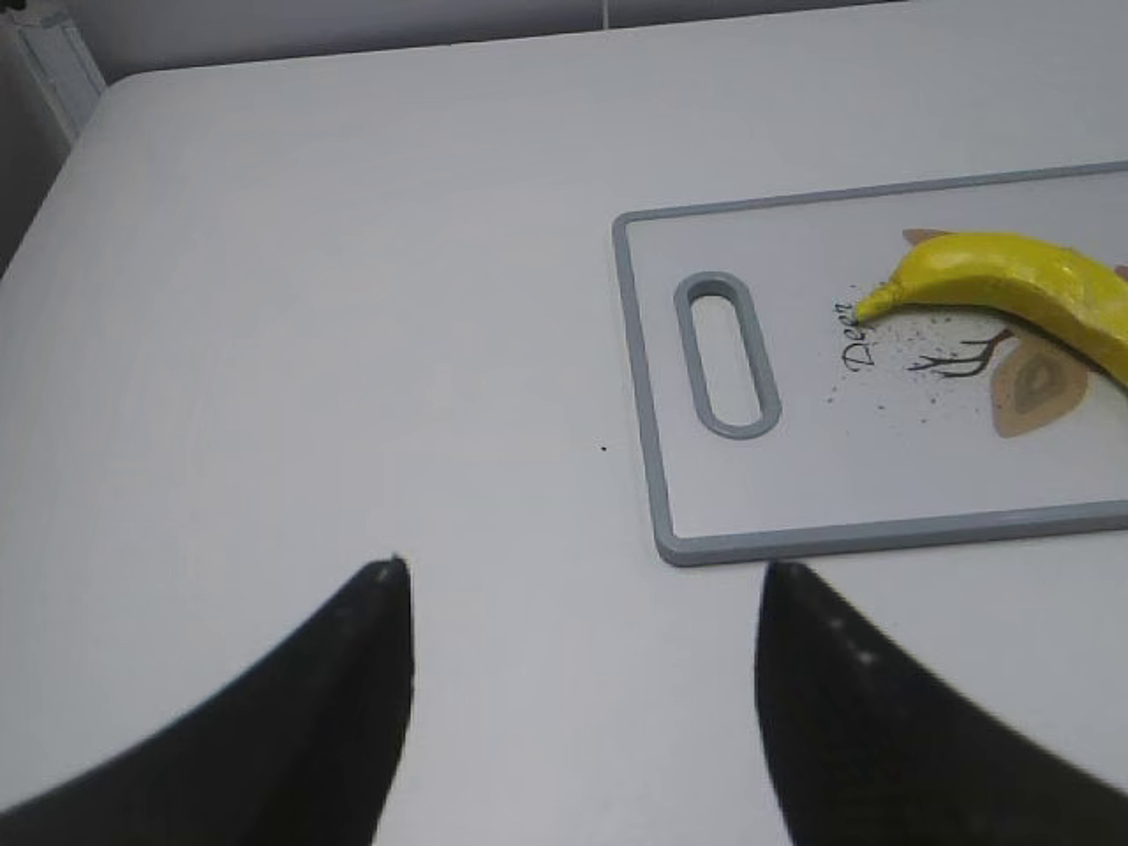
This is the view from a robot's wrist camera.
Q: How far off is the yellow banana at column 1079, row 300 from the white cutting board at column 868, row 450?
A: My estimate is 0.122m.
